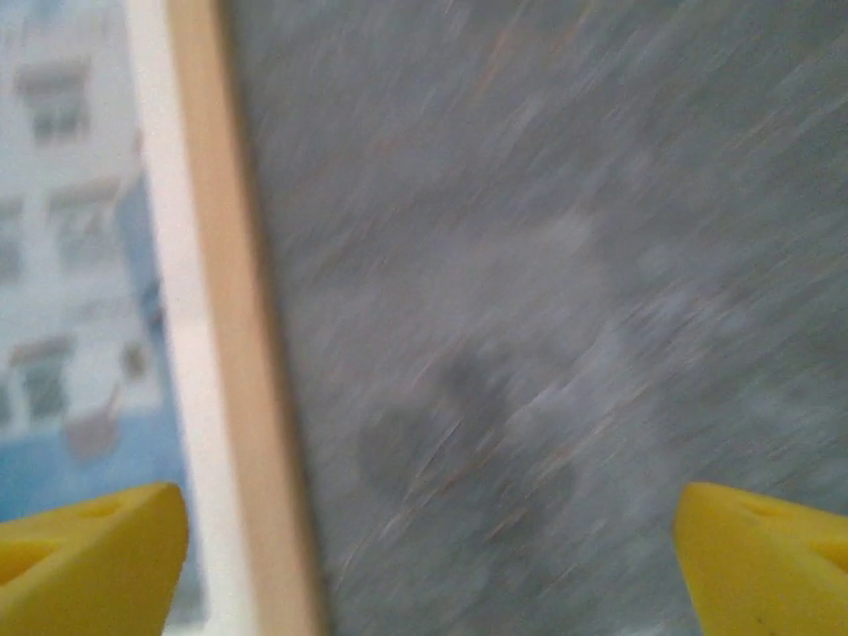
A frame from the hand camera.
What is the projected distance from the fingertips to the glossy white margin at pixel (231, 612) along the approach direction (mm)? 64 mm along the approach axis.
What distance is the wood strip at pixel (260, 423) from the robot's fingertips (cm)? The gap is 14.2 cm.
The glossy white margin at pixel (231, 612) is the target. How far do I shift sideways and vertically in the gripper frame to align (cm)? You'd move 8.0 cm to the left and 12.6 cm down.
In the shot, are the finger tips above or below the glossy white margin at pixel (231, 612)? The finger tips appear above the glossy white margin at pixel (231, 612) in the shot.
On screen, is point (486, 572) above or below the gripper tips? In the 2D image, point (486, 572) is below the gripper tips.
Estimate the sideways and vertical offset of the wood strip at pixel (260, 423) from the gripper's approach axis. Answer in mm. To center the wood strip at pixel (260, 423) on the tool axis, the gripper moves 71 mm to the left and 63 mm down.
